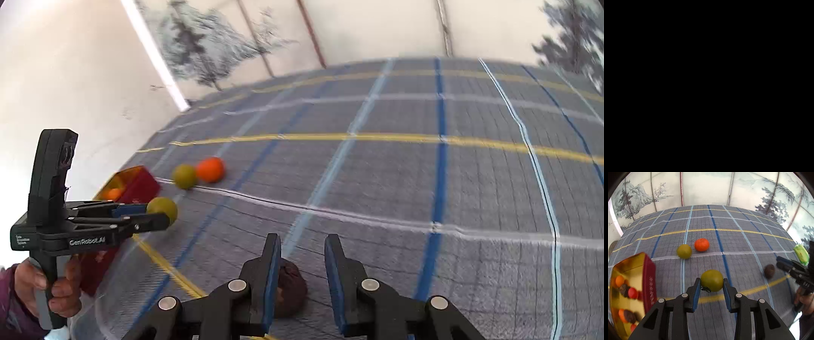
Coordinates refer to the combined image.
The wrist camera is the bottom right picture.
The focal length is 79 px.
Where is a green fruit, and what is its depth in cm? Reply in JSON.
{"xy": [711, 280], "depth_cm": 10.4}
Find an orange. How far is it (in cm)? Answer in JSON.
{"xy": [701, 244], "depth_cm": 18.8}
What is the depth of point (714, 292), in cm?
14.9
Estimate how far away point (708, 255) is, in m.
0.201
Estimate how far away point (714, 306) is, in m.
0.132
